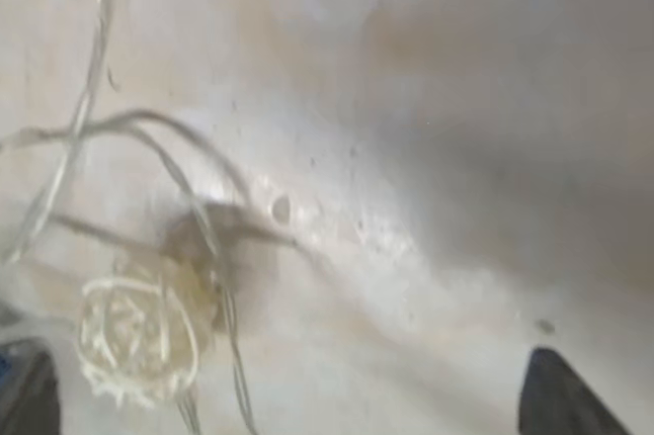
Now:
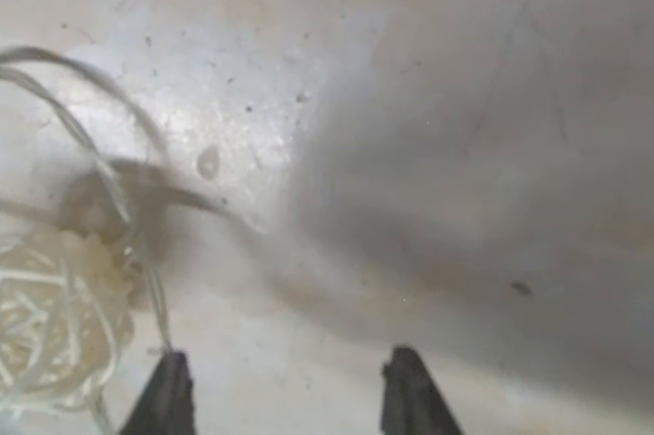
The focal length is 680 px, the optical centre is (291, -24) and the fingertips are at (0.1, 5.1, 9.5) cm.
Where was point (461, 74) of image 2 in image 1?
[482, 132]
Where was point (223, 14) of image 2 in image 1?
[291, 84]
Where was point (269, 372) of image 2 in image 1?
[331, 396]
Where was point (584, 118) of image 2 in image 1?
[590, 173]
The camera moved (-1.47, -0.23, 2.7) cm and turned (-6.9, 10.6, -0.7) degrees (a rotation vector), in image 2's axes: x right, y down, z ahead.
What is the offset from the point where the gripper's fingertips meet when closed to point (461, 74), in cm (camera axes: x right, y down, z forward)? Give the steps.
Same point in image 1: (482, 132)
Lens distortion: small
With the camera's turn undone = (482, 132) rotated by (6.9, -10.6, 0.7) degrees = (348, 45)
Disparity in x = 348 - 461 = -113 px
Pixels from centre = 348 - 291 = 57 px
Depth = (focal length · move right - pixels from centre · move ahead) / disparity = (680 · (-1.47) - 57 · 2.7) / (-113) = (-999.6 - 153.9) / (-113) = -1153.5 / (-113) = 10.2 cm
Right of the camera = (x - centre x) · depth / focal length = (461 - 291) · 10.2 / 680 = 2.5 cm
Down from the camera = (y - centre y) · depth / focal length = (74 - (-24)) · 10.2 / 680 = 1.5 cm
Offset = (right, down, depth) - fingertips = (2.5, 1.5, 10.2) - (0.1, 5.1, 9.5) = (2.4, -3.6, 0.7) cm
Between the fingers? no
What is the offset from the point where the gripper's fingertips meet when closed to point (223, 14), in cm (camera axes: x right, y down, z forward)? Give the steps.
Same point in image 1: (291, 84)
Lens distortion: small
With the camera's turn undone = (291, 84) rotated by (6.9, -10.6, 0.7) degrees = (164, 1)
Disparity in x = 164 - 223 = -59 px
Pixels from centre = 164 - 291 = -127 px
Depth = (focal length · move right - pixels from centre · move ahead) / disparity = (680 · (-1.47) - (-127) · 2.7) / (-59) = (-999.6 - (-342.9)) / (-59) = -656.7 / (-59) = 11.1 cm
Right of the camera = (x - centre x) · depth / focal length = (223 - 291) · 11.1 / 680 = -1.1 cm
Down from the camera = (y - centre y) · depth / focal length = (14 - (-24)) · 11.1 / 680 = 0.6 cm
Offset = (right, down, depth) - fingertips = (-1.1, 0.6, 11.1) - (0.1, 5.1, 9.5) = (-1.2, -4.5, 1.6) cm
Between the fingers? no
